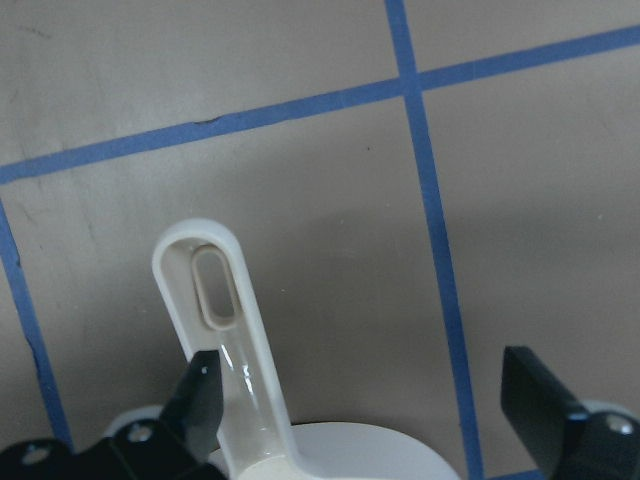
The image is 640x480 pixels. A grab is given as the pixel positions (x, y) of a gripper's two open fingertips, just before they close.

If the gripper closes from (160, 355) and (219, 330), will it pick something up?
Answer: Yes

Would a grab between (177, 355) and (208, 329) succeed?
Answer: Yes

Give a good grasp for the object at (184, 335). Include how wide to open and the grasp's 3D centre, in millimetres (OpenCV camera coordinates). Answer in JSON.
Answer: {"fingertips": [[152, 303], [215, 369]], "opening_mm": 52, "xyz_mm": [-82, 56, 265]}

